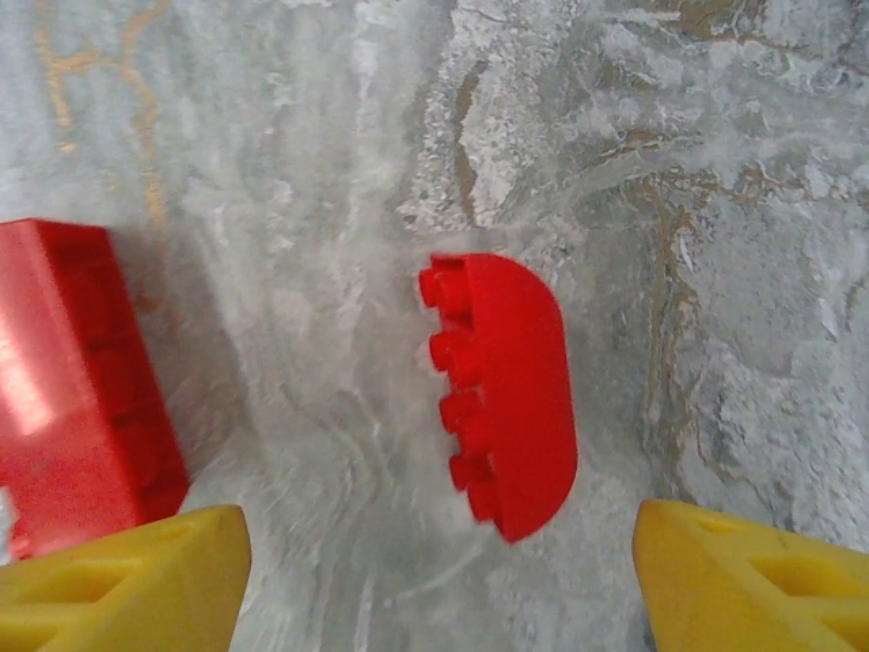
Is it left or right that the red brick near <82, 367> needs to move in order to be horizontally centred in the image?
Right
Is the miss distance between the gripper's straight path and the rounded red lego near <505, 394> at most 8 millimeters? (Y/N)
N
